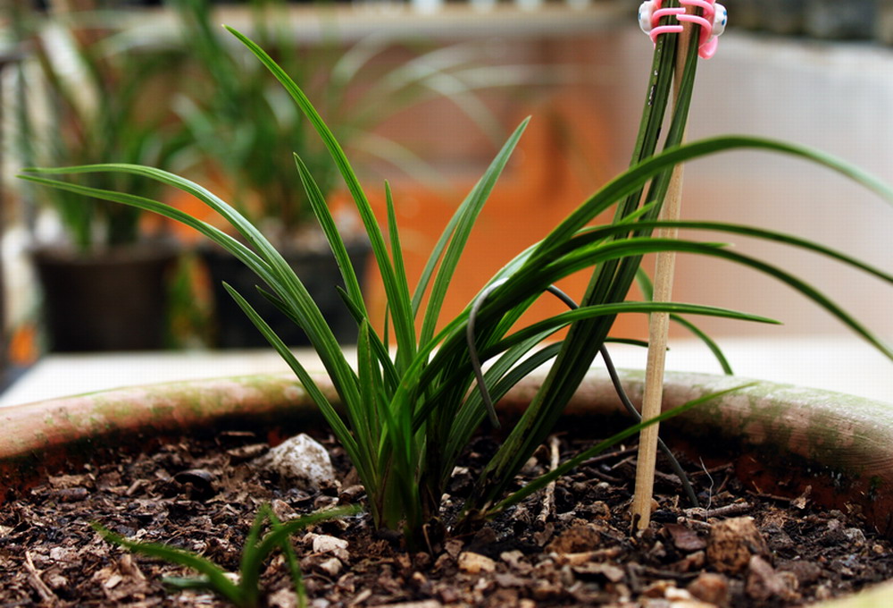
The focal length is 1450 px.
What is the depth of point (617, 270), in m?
0.700
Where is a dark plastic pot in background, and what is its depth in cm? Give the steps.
Position in the image: (247, 282)
Edges: (213, 306), (362, 286)
Apparent size = √((362 − 213)² + (306 − 286)²) = 150 px
Real size ≈ 13.8 cm
Distance from the camera = focal length × real size ÷ apparent size = 1450 × 13.8 ÷ 150 = 133.4 cm
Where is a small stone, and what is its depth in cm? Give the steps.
Position in the image: (300, 461)
Edges: (264, 454), (334, 471)
Apparent size = √((334 − 264)² + (471 − 454)²) = 72 px
Real size ≈ 3.8 cm
Distance from the camera = focal length × real size ÷ apparent size = 1450 × 3.8 ÷ 72 = 76.5 cm
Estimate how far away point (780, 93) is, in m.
1.447
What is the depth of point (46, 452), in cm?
75.6
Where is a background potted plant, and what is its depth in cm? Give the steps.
Position in the image: (99, 235)
Edges: (83, 15), (110, 348)
Apparent size = √((110 − 83)² + (348 − 15)²) = 334 px
Real size ≈ 32.5 cm
Distance from the camera = focal length × real size ÷ apparent size = 1450 × 32.5 ÷ 334 = 141.1 cm
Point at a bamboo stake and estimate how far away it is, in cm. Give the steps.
Position in the image: (657, 331)
Edges: (639, 527), (689, 9)
Apparent size = √((689 − 639)² + (527 − 9)²) = 520 px
Real size ≈ 25.4 cm
Distance from the camera = focal length × real size ÷ apparent size = 1450 × 25.4 ÷ 520 = 70.8 cm
